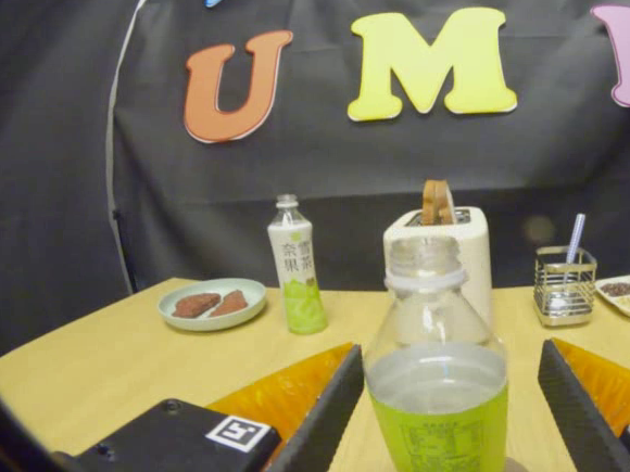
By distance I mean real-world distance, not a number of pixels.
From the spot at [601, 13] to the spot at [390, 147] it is 23.5 inches.
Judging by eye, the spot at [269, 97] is 28.6 inches from the camera.
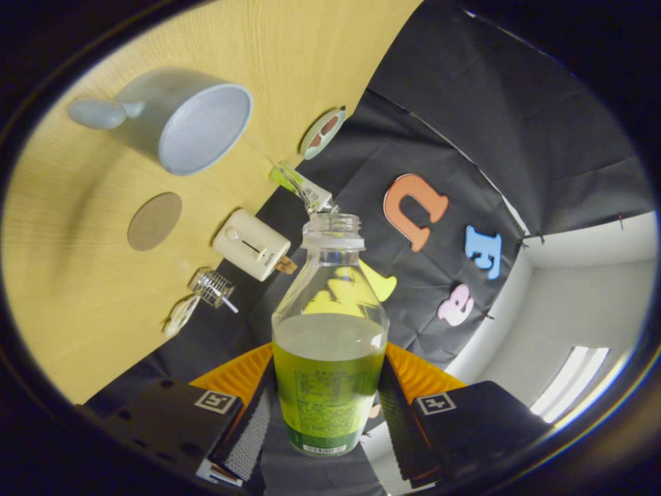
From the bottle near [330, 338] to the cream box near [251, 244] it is 18.0 inches.
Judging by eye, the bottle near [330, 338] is 3.6 inches from the camera.
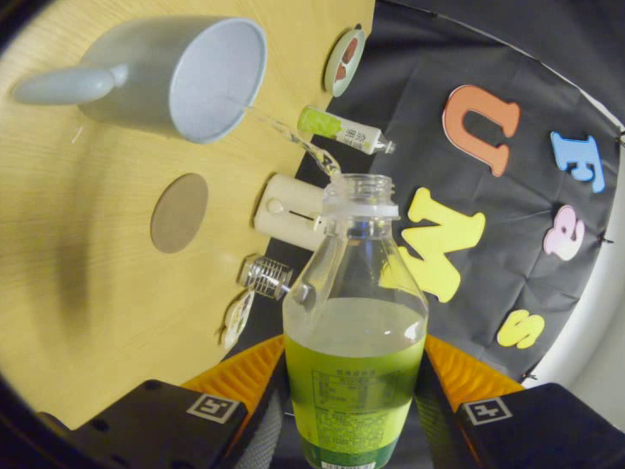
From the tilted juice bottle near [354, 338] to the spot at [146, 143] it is 10.2 inches.
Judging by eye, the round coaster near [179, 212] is 13.0 inches from the camera.
